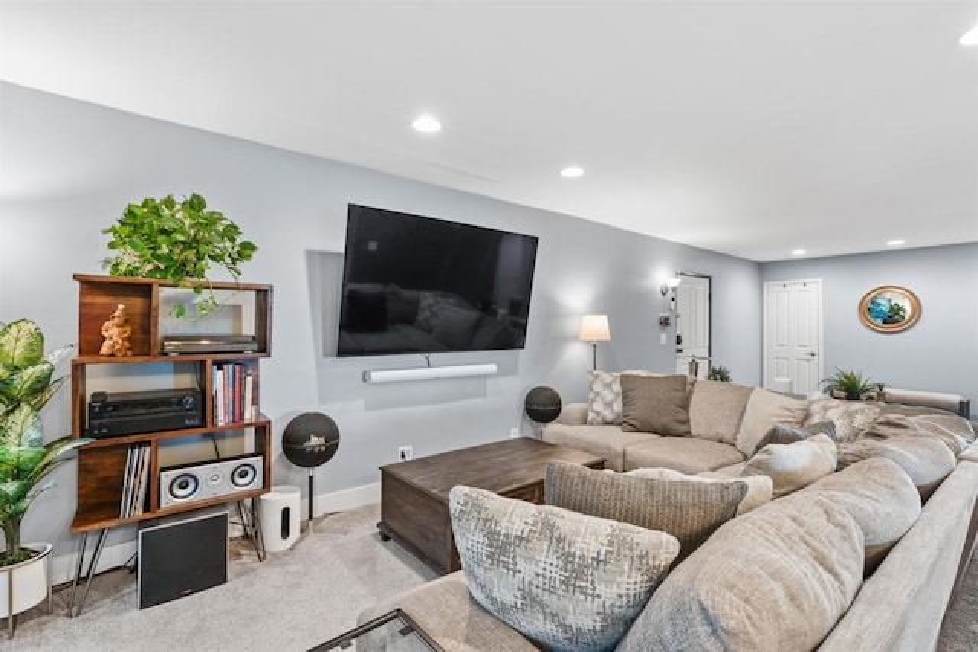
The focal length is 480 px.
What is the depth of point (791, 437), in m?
1.80
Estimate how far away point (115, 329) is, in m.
2.18
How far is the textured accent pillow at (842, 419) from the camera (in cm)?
251.0
